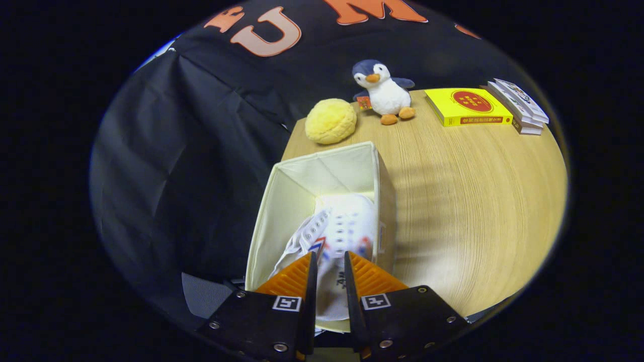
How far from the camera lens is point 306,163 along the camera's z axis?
27.8cm

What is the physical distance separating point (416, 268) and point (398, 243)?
0.232 ft

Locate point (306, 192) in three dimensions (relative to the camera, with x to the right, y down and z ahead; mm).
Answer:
(-46, 13, 369)

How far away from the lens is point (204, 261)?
0.552 meters

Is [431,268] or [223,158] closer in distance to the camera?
[431,268]

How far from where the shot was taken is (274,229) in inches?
10.85

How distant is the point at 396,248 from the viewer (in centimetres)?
27.9

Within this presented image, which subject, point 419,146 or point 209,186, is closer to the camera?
point 419,146

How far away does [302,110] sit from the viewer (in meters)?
0.842

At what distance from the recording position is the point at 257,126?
0.815 meters

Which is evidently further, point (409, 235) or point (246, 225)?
point (246, 225)

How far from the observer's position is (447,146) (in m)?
0.310

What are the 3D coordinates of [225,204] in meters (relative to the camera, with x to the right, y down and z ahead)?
(-0.516, 0.097, 0.720)

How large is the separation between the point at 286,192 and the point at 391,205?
197mm

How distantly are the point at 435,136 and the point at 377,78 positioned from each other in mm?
225

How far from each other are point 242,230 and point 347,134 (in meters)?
0.748

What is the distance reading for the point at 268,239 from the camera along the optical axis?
0.258 meters

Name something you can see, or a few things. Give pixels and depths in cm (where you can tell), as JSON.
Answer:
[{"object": "white shoe", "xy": [338, 229]}, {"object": "open storage box", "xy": [282, 201], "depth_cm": 30.2}, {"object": "counter", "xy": [468, 201], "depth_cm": 23.8}]
